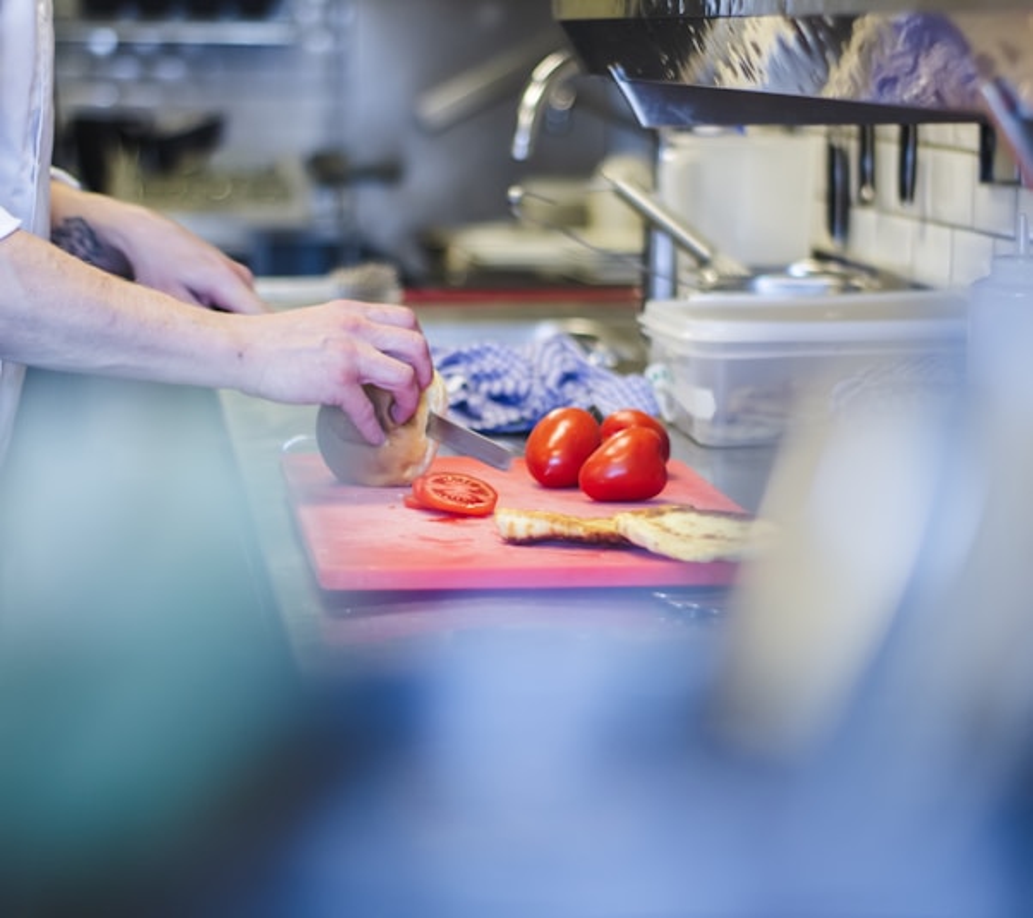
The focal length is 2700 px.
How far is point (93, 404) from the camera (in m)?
3.375
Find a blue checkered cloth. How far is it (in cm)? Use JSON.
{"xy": [532, 383], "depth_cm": 269.4}
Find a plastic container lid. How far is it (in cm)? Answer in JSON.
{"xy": [809, 318], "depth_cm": 259.3}
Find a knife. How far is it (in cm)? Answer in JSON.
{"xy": [359, 452], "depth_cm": 232.2}
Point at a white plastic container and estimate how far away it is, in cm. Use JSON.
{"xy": [798, 359], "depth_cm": 255.4}
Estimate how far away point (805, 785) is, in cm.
175.0
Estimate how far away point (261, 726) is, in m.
1.854
